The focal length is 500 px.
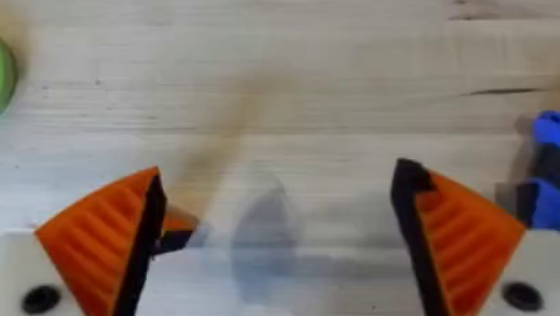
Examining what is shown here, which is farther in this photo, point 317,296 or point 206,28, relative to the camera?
point 206,28

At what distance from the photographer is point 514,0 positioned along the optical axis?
423mm

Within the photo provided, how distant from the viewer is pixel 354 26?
424mm

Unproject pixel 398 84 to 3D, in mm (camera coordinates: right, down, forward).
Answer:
(96, -60, 413)

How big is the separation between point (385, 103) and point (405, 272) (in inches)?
5.30

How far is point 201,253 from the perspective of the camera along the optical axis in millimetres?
392

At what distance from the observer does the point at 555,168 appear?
0.366 metres

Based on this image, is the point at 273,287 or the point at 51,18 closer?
the point at 273,287

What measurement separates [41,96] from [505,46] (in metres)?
0.387

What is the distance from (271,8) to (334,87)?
8.8 centimetres

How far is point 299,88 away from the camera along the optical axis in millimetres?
416

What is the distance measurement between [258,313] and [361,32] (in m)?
0.243

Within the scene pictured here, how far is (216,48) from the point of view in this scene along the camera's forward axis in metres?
0.425

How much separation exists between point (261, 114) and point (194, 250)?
122 millimetres

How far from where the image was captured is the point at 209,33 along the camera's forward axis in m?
0.429

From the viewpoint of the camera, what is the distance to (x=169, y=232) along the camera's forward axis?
385 millimetres

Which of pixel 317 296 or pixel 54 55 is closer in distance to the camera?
pixel 317 296

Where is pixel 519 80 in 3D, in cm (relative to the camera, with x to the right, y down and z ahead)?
(19.2, -6.2, 41.0)

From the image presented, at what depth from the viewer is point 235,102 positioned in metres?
0.416

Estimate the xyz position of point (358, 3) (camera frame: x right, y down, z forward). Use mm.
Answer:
(66, -130, 428)

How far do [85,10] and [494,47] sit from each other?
0.346 m
